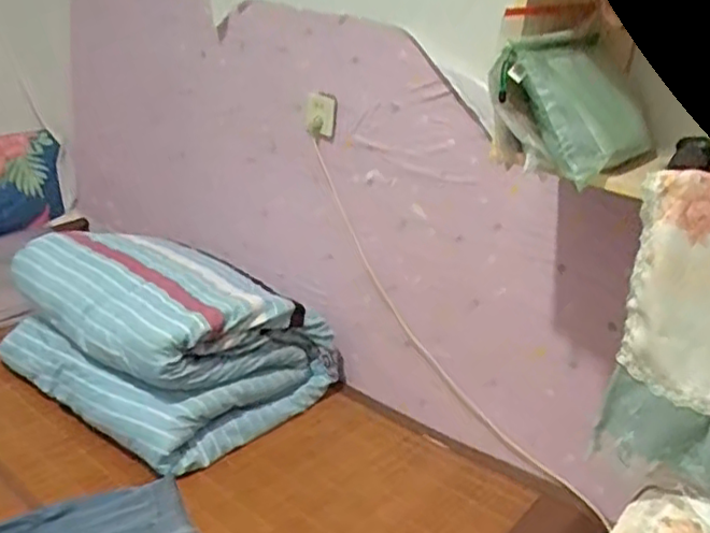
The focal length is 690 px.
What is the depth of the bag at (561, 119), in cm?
100.9
